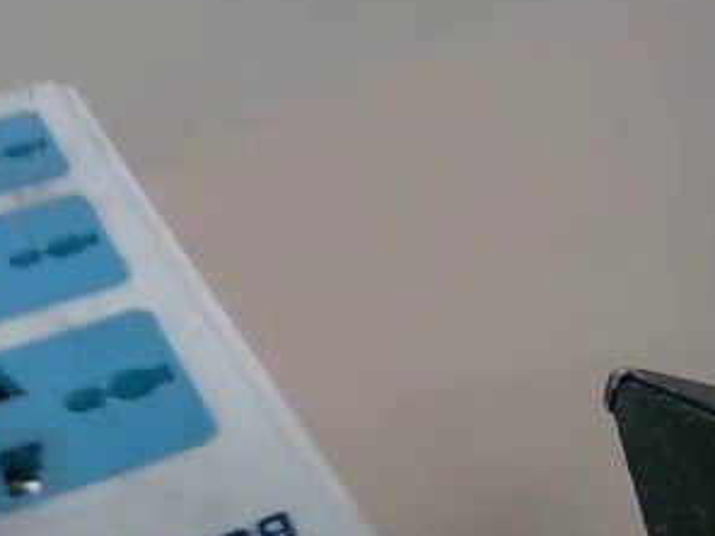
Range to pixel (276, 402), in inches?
approx. 5.2 in
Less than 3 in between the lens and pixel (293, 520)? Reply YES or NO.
NO
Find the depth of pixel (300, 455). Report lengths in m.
approx. 0.123 m
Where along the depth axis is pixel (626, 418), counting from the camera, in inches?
approx. 4.3 in
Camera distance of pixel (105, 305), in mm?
approx. 145 mm
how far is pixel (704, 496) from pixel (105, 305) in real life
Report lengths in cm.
approx. 9.0 cm
